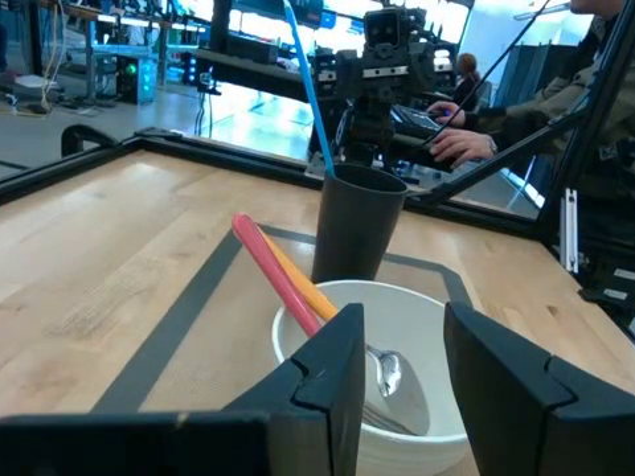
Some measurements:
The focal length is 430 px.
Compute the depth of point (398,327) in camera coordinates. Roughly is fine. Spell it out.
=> Thirty-three centimetres.
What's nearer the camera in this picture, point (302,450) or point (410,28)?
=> Point (302,450).
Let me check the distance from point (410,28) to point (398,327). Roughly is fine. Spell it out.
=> Forty centimetres.
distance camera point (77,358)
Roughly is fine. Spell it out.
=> Thirty-one centimetres.
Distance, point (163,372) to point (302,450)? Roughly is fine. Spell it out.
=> Twenty-nine centimetres.
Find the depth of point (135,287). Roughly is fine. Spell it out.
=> Forty centimetres.
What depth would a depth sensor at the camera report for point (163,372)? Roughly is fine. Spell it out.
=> Thirty-one centimetres.
